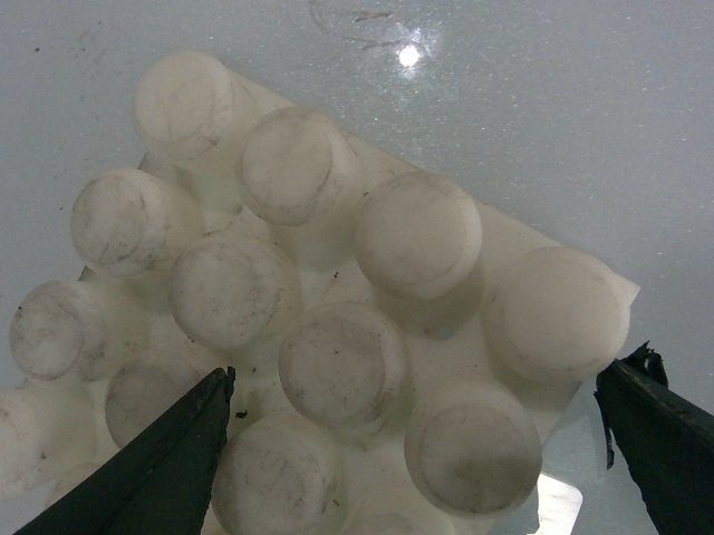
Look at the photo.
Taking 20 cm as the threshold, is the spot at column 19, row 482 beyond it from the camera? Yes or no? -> No
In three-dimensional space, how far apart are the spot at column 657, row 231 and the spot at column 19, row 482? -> 16.5 cm
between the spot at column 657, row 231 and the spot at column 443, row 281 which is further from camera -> The spot at column 657, row 231
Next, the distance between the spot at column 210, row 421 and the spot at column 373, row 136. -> 8.3 cm
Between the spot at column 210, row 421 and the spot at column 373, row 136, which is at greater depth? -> The spot at column 373, row 136
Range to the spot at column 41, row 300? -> 10.7 cm
